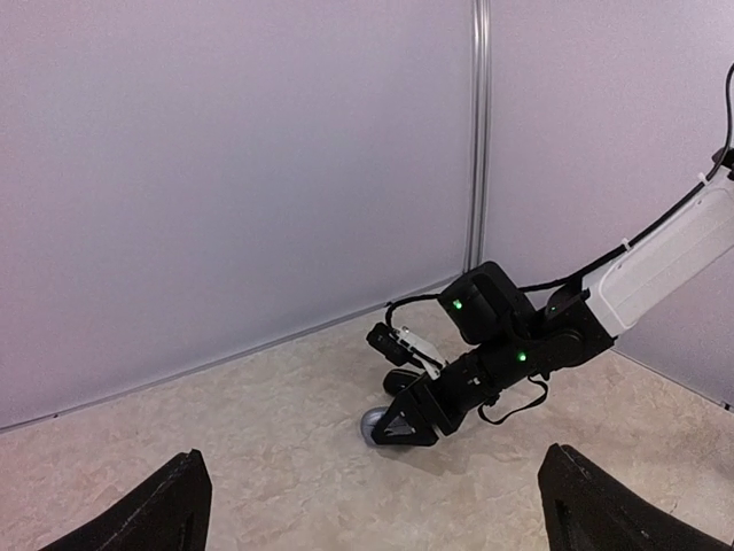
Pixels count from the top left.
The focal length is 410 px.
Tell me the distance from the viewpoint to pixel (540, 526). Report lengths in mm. About 344 mm.
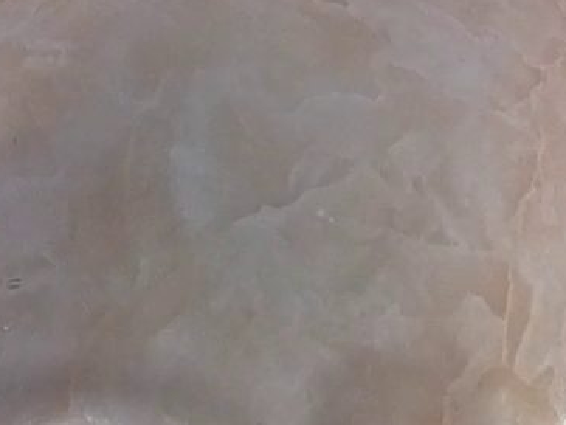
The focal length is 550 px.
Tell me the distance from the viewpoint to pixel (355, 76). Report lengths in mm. About 148 mm.
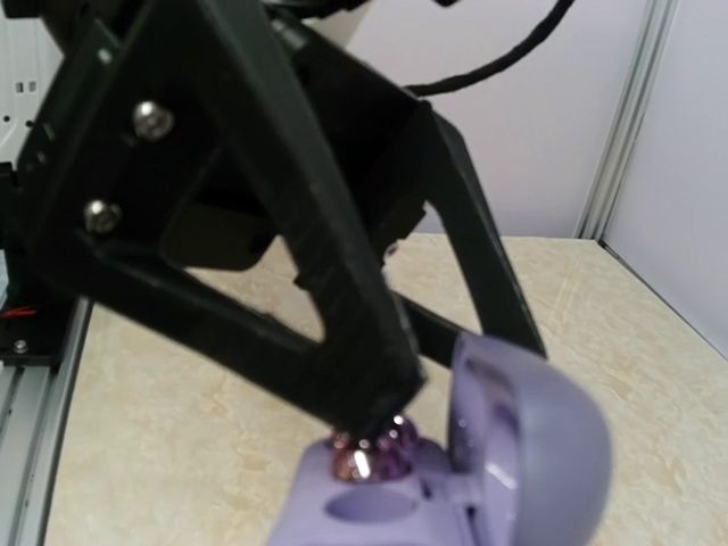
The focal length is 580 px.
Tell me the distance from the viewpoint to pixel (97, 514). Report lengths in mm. About 346 mm.
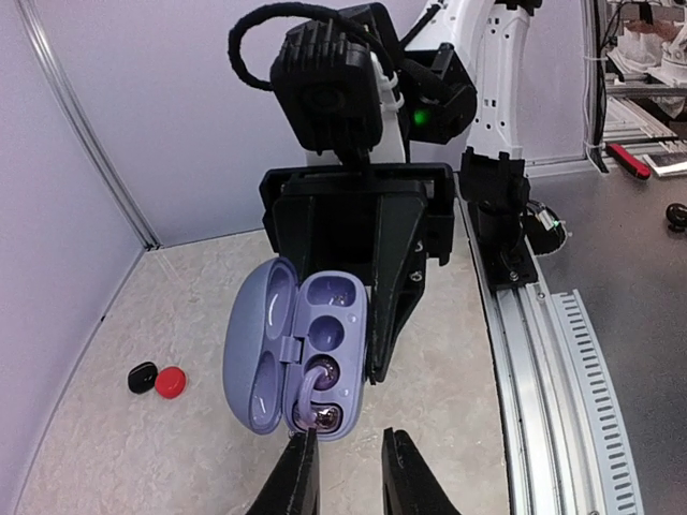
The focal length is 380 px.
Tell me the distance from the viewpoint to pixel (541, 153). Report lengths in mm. About 656 mm.
